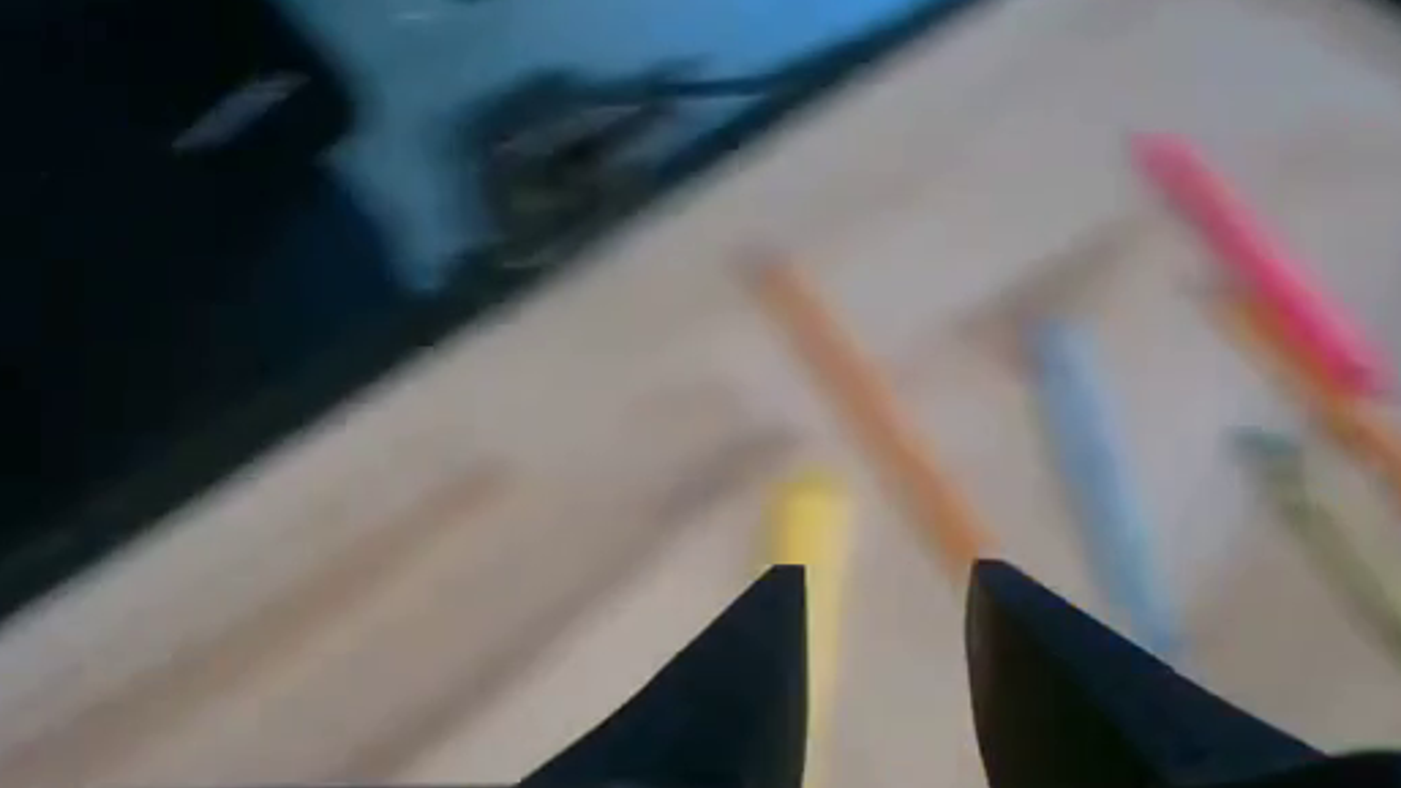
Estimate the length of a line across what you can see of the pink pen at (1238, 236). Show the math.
Actual span ≈ 13.8 cm
Endpoints: (1150, 135), (1376, 394)
Span in pixels = sqrt((1376 - 1150)^2 + (394 - 135)^2) = 344 px
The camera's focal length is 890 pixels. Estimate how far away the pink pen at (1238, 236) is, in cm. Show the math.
Depth = focal length * actual span / span in pixels = 890 * 13.8 / 344 = 35.7 cm
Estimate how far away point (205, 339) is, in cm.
25.8
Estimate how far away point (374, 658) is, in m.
0.22
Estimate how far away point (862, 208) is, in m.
0.33
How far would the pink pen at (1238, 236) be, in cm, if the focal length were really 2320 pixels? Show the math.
Depth = focal length * actual span / span in pixels = 2320 * 13.8 / 344 = 93.1 cm
